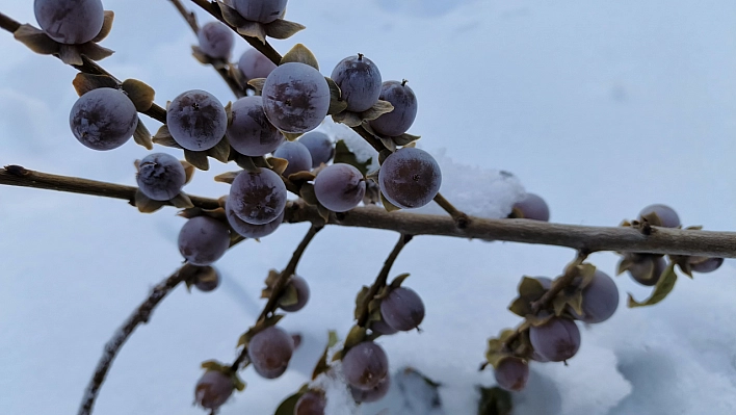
Q1. Confirm or deny: the round fruit near column 103, row 119 is wider than 4 cm.
[A] No
[B] Yes
A1. A

Q2. which is nearer, the berry stem near column 382, row 278 or the round fruit near column 103, row 119
[A] the berry stem
[B] the round fruit
A2. B

Q3. Straight-line distance, the small branch near column 280, row 287 to the berry stem near column 382, row 278?
[A] 2.2 cm
[B] 3.7 cm
A3. B

